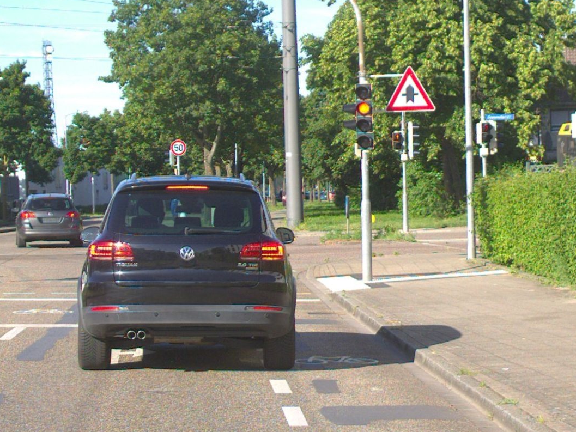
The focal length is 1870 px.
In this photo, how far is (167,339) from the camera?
50.6 feet

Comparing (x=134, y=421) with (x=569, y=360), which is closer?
(x=134, y=421)

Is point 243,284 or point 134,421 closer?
point 134,421

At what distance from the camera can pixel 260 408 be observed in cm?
1311

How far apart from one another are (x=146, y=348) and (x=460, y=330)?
14.7 feet

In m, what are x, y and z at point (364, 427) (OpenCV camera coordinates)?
(0.50, 1.36, 12.10)

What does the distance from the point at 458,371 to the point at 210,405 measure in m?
2.39

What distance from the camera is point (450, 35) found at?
6021 centimetres

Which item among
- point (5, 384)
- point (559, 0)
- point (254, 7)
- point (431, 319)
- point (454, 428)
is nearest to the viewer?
point (454, 428)

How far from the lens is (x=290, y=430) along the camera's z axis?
1202 centimetres

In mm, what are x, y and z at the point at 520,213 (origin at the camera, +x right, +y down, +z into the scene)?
(3892, -35, 31299)

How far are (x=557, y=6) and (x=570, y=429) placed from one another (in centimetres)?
5188

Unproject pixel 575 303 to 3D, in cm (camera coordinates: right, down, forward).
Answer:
(352, 106, 2285)

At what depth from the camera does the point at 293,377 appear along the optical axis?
50.5 ft

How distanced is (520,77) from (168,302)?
153 feet

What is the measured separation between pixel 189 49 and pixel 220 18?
187cm

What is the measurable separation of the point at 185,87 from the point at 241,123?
305 centimetres

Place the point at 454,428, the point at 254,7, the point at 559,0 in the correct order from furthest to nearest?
the point at 254,7 → the point at 559,0 → the point at 454,428

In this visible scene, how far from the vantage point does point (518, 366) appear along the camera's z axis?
49.6 feet

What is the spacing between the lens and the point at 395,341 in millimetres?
19594

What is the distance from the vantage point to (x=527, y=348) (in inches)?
658

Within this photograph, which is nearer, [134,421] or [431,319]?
[134,421]

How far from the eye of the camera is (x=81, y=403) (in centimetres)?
1340
